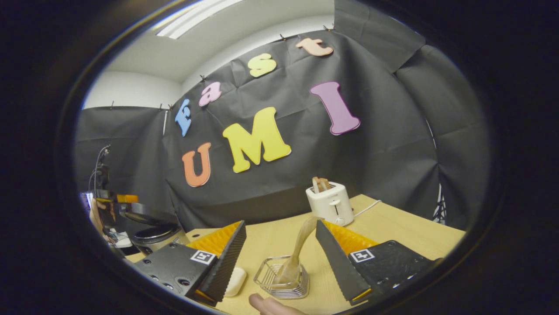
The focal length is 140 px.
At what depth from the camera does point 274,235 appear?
0.545 meters

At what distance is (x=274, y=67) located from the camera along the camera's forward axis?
0.677 meters

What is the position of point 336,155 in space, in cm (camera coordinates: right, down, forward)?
(27.3, -8.0, 62.8)

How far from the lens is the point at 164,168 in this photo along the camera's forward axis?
1.002 metres

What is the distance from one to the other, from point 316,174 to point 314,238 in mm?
341

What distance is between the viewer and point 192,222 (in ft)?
2.971

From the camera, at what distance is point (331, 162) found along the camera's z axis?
639 millimetres

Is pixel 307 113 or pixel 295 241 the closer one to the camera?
pixel 295 241

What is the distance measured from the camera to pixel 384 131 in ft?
1.763

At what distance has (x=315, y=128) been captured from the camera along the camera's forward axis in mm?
633

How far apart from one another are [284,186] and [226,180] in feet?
1.131

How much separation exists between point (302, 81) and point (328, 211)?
72.8cm

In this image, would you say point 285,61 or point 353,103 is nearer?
point 353,103

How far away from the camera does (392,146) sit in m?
0.534

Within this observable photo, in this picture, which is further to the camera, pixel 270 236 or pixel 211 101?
pixel 211 101

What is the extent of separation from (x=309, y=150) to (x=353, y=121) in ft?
0.894

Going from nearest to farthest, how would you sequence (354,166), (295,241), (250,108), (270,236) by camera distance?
(295,241) < (270,236) < (354,166) < (250,108)

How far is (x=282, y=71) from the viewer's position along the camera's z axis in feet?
2.187

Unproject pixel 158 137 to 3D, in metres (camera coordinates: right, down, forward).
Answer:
(-1.165, -0.369, 0.995)

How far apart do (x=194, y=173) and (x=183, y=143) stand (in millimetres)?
325

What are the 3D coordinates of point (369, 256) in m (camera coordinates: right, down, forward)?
(0.058, 0.062, 0.060)

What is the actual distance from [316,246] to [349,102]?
71.3 cm

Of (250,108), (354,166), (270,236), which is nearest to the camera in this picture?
(270,236)
